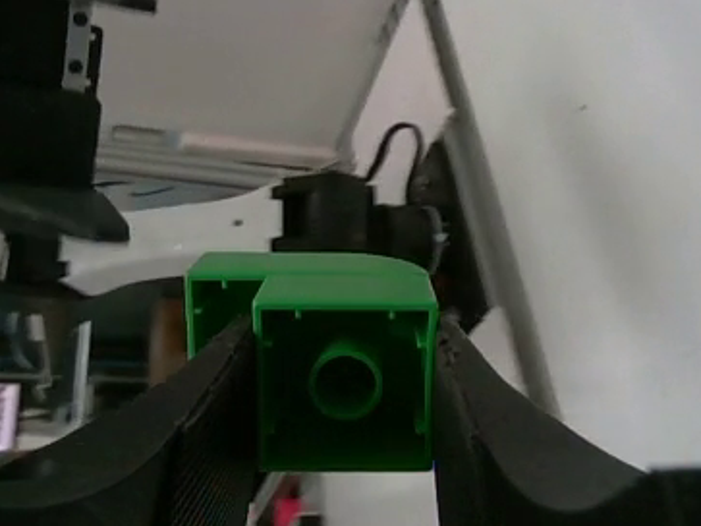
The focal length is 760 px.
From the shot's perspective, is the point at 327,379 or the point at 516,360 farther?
the point at 516,360

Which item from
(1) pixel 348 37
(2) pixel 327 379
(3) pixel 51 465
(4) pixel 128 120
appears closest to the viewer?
(3) pixel 51 465

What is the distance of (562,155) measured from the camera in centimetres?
51.3

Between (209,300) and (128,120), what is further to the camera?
(128,120)

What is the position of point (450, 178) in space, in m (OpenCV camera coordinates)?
(0.089, -0.075, 0.666)

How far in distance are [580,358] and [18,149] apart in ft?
1.122

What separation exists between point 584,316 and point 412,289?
1.204 feet

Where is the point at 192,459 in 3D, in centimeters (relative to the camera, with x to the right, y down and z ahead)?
(-1.8, 2.3, 8.9)

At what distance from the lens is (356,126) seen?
38.02 inches

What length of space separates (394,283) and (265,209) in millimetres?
483

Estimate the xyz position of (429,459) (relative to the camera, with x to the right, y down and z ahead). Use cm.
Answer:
(1.4, 3.4, 13.1)

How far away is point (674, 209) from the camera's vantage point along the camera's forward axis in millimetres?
402

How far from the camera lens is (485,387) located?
101 millimetres

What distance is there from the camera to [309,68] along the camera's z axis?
92.5 cm

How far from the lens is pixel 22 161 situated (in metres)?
0.319

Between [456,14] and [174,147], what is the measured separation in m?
0.437

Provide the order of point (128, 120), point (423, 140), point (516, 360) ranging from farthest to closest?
1. point (128, 120)
2. point (423, 140)
3. point (516, 360)

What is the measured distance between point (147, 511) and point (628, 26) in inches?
18.04

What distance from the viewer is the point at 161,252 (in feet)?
2.031

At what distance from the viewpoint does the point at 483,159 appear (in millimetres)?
626

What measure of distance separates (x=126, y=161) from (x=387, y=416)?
0.880 m

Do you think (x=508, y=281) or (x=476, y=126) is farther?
(x=476, y=126)

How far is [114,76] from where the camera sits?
0.902m
